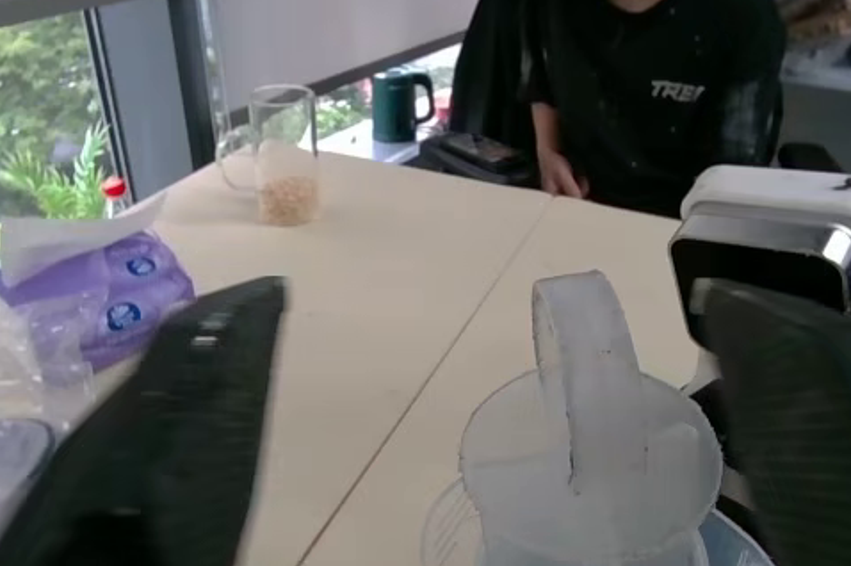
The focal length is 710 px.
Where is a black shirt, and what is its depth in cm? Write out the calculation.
Location: (664, 91)
Endpoints: (525, 67), (779, 79)
Size in pixels = √((779 - 525)² + (79 - 67)²) = 254 px
Real size ≈ 37.6 cm
Depth = focal length · real size / size in pixels = 710 · 37.6 / 254 = 105.1 cm
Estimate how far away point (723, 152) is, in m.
0.992
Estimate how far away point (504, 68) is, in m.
1.216
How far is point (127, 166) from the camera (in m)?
1.182
